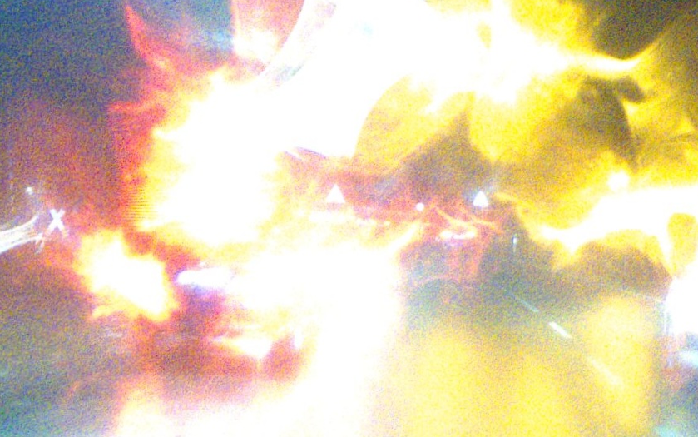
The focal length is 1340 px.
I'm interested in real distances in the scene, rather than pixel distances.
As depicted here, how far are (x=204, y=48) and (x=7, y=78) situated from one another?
21.3 meters

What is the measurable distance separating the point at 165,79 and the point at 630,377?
17.8 metres

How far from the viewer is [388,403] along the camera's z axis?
12195 mm

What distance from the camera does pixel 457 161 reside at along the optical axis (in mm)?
77132

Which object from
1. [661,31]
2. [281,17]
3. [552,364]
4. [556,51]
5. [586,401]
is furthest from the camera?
[661,31]

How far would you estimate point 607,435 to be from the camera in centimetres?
1010

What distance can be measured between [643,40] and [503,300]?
94.6ft

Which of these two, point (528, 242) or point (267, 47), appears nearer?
point (267, 47)

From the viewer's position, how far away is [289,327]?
15381mm

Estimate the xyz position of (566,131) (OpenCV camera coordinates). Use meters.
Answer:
(11.18, -4.30, 68.43)

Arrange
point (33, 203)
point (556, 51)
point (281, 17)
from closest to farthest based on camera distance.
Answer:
point (281, 17) → point (556, 51) → point (33, 203)

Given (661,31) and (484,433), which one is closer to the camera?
(484,433)

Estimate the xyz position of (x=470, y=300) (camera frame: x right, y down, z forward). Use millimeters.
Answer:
(6953, 4492, 77069)

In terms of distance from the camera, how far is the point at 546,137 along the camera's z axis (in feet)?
251

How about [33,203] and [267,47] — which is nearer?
[267,47]

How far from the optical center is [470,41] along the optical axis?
39.0 metres

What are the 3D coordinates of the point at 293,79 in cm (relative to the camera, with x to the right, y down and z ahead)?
(-120, -290, 2998)

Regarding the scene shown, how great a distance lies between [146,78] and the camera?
97.7 ft

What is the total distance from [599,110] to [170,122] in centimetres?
3619

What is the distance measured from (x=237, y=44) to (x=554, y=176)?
160 ft

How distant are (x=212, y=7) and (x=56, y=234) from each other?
22.4 metres

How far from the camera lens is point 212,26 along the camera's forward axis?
2974cm

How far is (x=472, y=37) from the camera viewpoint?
38851 millimetres
